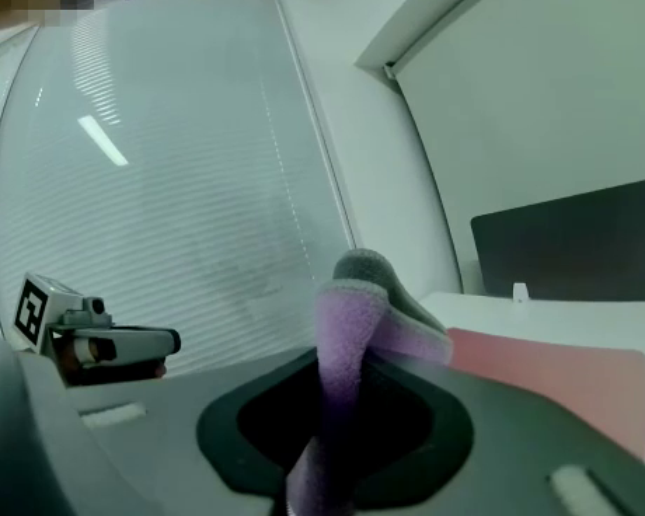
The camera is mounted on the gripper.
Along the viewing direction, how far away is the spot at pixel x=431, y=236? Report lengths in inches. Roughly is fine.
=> Its depth is about 33 inches.
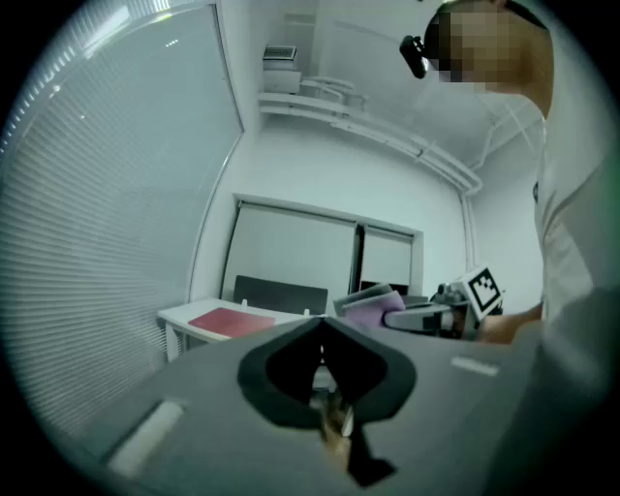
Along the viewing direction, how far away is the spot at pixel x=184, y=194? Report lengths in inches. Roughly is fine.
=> Its depth is about 31 inches.
